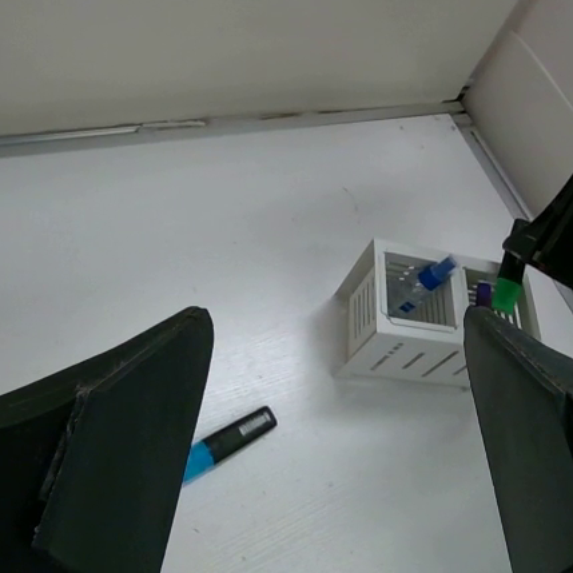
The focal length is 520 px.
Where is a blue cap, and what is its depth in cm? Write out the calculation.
Pixel: (434, 275)
Edges: (423, 284), (454, 260)
Size in the image = sqrt((454 - 423)**2 + (284 - 260)**2) = 39 px
Actual size ~ 4.0 cm
Distance from the camera = focal length * actual size / size in the image = 520 * 4.0 / 39 = 53.3 cm
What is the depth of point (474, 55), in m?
0.856
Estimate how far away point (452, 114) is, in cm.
91.2
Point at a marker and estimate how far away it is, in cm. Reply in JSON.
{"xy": [221, 445], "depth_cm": 49.4}
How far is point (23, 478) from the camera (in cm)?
6.6
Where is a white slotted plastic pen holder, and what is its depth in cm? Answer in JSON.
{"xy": [416, 346], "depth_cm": 51.4}
